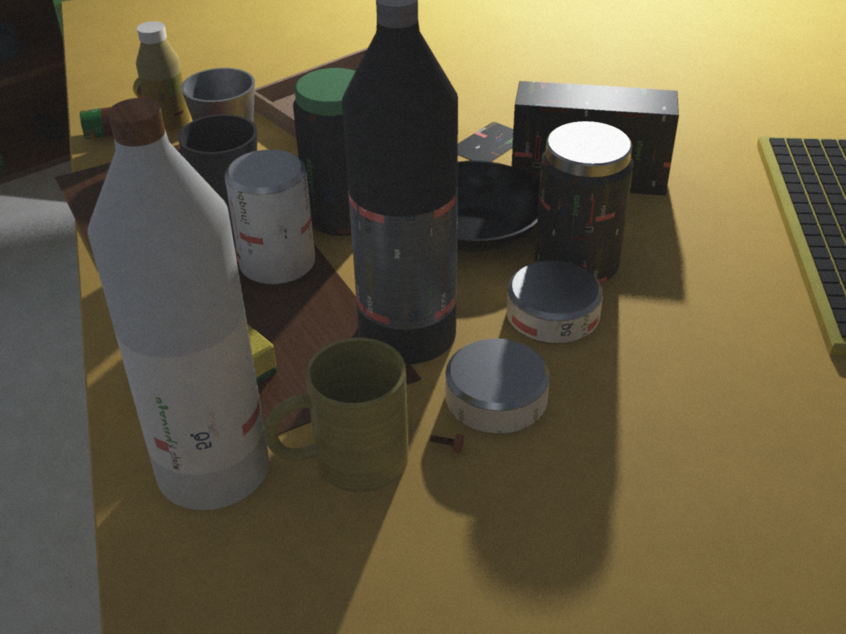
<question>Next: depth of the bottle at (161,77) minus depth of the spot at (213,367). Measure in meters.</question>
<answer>Around 0.451 m.</answer>
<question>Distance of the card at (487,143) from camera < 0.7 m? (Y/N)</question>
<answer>N.</answer>
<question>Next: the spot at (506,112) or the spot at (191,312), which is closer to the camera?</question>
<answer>The spot at (191,312).</answer>
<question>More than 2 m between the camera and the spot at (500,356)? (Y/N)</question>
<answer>N.</answer>
